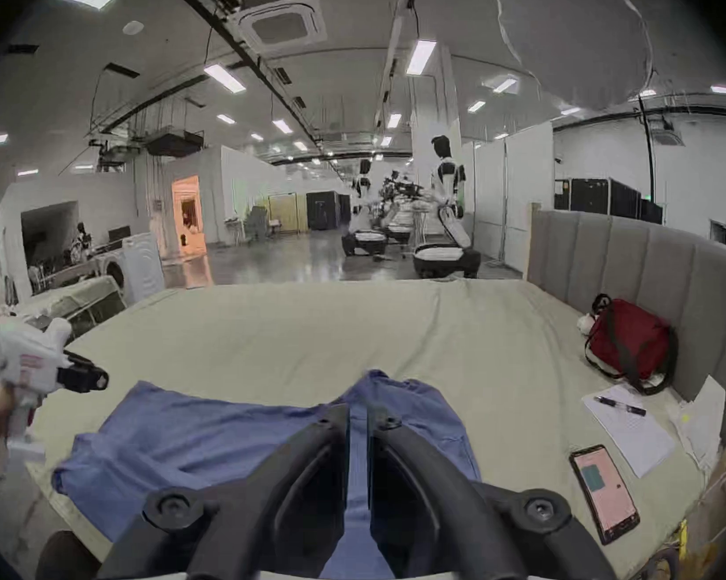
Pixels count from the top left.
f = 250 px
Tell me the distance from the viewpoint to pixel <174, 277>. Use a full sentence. In this image, the depth of pixel <174, 277> is roughly 3.66 meters.
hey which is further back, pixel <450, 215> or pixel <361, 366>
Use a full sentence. Depth comparison of pixel <450, 215> and pixel <361, 366>: the farther is pixel <450, 215>.
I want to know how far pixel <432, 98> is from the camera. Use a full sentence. Pixel <432, 98> sits 4.72 meters from the camera.
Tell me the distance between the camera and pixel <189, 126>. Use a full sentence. In camera coordinates, pixel <189, 126> has a depth of 5.74 meters.
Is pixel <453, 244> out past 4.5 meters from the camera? Nope
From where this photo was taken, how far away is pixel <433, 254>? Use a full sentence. As far as I can tell, pixel <433, 254> is 2.48 meters from the camera.
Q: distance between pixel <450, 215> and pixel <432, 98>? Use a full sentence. The vector from pixel <450, 215> to pixel <432, 98> has a length of 4.51 meters.
